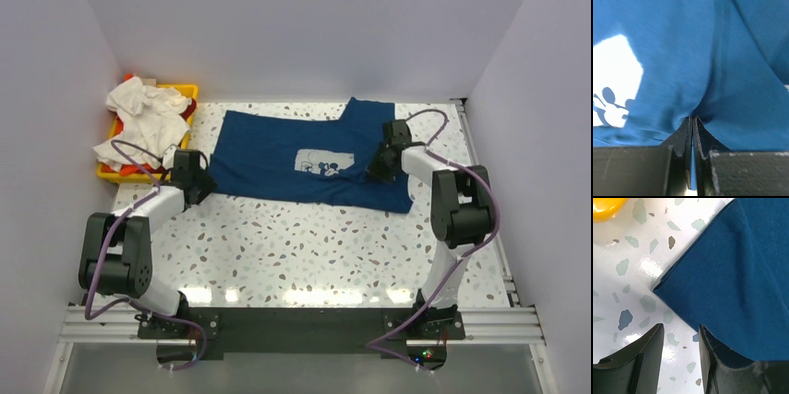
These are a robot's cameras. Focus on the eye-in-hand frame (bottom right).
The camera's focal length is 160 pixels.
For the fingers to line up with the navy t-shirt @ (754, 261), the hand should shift 93 millimetres right.
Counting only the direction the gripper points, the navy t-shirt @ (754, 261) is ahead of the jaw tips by 99 millimetres.
